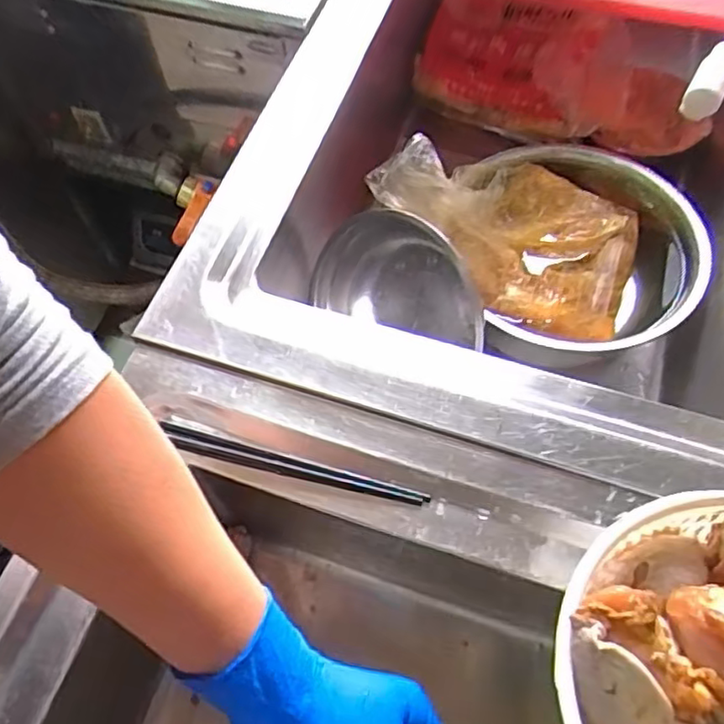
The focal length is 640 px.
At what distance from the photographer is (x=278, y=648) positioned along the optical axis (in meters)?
0.317

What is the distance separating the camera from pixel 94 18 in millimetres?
796

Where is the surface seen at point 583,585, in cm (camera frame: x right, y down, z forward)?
(11.7, 11.8, 33.6)

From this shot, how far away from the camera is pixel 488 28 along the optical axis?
3.382 feet

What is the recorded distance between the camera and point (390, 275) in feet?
2.384

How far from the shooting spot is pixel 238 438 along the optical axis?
0.462 metres

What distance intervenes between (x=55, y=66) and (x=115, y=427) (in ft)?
2.601

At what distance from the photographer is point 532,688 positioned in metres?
0.583

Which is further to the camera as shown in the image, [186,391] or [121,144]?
[121,144]

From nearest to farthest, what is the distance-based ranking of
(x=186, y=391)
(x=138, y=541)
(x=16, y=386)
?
(x=16, y=386) → (x=138, y=541) → (x=186, y=391)

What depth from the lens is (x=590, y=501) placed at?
43.5 centimetres

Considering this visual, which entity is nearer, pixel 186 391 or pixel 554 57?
pixel 186 391

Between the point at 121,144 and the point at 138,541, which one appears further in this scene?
the point at 121,144

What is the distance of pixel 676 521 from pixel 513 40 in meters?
0.858

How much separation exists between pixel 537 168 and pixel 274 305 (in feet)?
1.458

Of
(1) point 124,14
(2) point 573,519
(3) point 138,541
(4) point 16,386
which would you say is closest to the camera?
(4) point 16,386

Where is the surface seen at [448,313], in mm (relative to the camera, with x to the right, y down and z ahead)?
(100, -56, 736)

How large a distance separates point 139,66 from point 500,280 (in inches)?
22.94

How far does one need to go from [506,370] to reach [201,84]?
630 millimetres

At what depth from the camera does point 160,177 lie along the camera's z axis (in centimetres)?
100.9

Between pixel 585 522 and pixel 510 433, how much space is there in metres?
0.077

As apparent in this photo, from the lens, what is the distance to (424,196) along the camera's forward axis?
702 mm

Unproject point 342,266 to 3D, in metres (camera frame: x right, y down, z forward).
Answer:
(-0.023, -0.111, 0.744)
